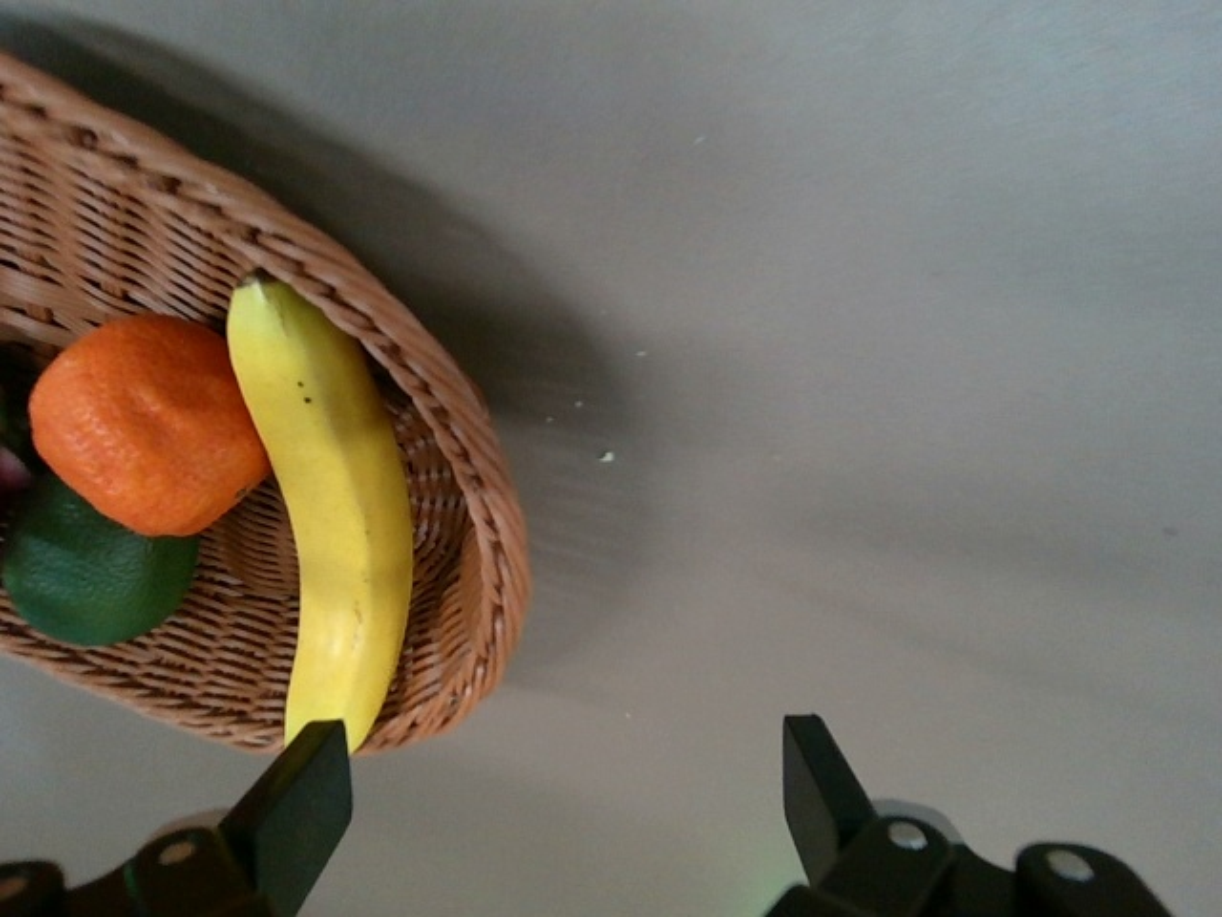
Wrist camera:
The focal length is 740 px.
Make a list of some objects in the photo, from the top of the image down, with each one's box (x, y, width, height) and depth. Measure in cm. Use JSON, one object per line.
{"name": "brown wicker basket", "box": [0, 55, 529, 698], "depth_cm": 26.2}
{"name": "yellow banana", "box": [227, 271, 185, 480], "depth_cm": 23.4}

